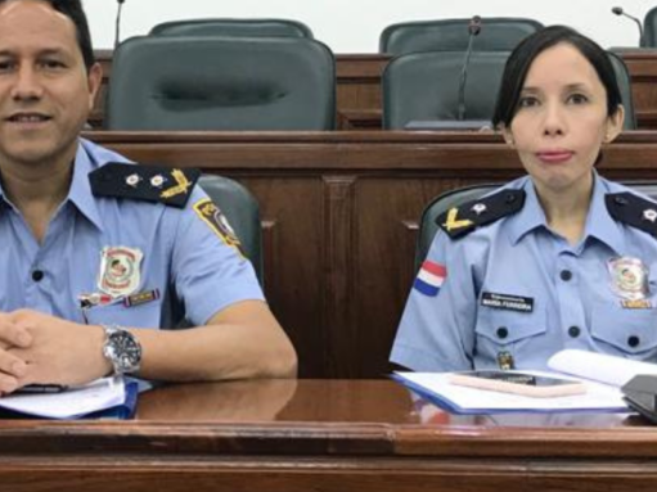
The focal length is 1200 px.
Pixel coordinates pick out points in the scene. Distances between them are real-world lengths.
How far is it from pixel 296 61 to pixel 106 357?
1.59 meters

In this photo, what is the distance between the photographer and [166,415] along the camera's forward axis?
0.99 meters

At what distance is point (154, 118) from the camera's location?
8.73 feet

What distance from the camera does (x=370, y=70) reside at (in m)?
3.59

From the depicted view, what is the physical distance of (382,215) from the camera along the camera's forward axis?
1878 mm

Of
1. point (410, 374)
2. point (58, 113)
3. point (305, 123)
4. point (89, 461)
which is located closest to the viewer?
point (89, 461)

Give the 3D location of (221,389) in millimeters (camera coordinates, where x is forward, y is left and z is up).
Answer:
(1181, 106, -142)

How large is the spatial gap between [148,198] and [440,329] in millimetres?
442

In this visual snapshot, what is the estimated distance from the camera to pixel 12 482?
2.62 feet

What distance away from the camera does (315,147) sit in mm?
1885

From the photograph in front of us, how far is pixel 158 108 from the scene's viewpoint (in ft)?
8.77

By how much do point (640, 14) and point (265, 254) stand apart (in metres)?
3.77

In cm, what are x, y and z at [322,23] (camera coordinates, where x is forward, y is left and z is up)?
(513, 3, 95)

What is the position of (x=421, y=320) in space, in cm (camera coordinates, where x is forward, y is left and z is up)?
(166, -13, -10)

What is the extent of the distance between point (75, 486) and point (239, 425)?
0.39 feet

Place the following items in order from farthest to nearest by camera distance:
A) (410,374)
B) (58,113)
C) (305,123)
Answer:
(305,123)
(58,113)
(410,374)

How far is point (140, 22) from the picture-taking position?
5088mm

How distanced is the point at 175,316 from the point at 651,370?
739 mm

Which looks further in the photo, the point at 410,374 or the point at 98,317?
the point at 98,317

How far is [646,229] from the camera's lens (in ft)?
5.42

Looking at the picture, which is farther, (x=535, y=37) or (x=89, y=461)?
(x=535, y=37)

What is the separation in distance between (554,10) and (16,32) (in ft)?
12.7

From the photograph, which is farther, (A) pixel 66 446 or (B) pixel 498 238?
(B) pixel 498 238
